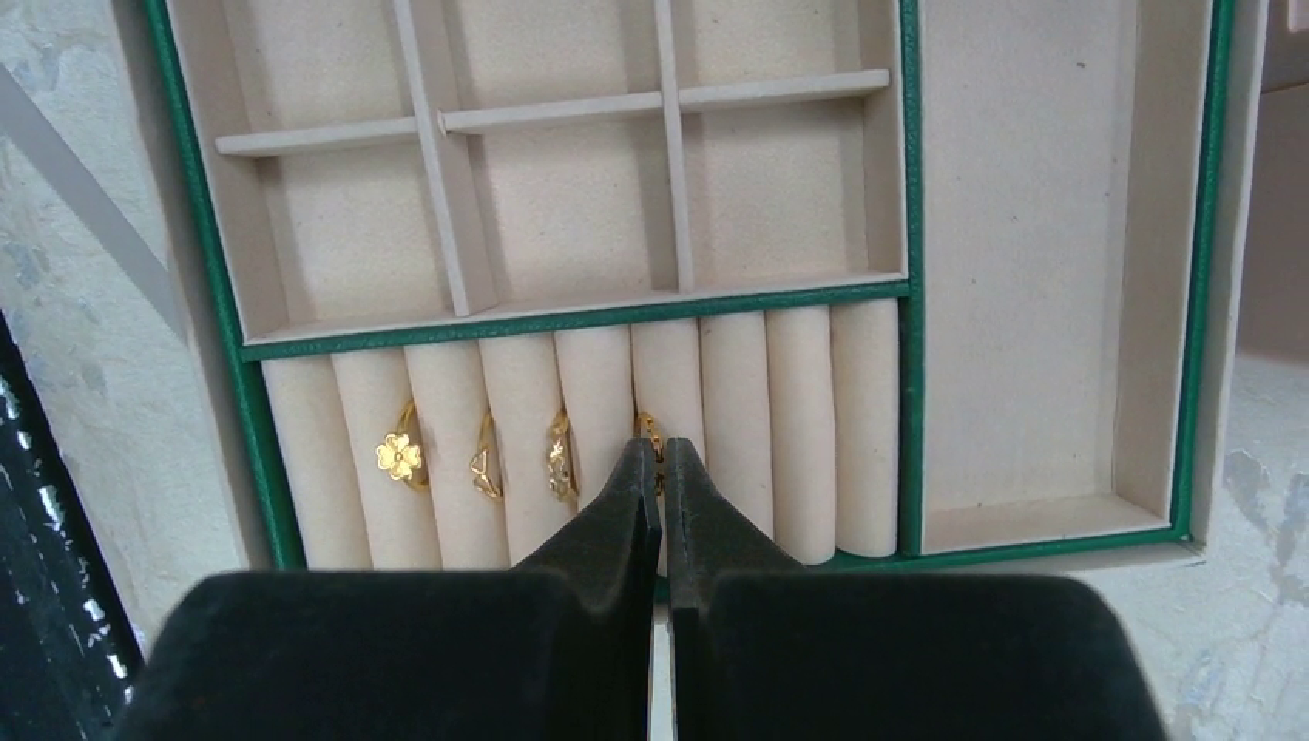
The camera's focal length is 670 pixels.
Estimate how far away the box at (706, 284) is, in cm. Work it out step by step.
Real size ≈ 21.8 cm
Endpoints: (209, 284), (1237, 284)
Size in pixels = 1237 - 209 = 1028 px
Depth = focal length · real size / size in pixels = 670 · 21.8 / 1028 = 14.2 cm
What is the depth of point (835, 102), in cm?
15.1
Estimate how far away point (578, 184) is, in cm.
15.3
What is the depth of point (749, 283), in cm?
14.8
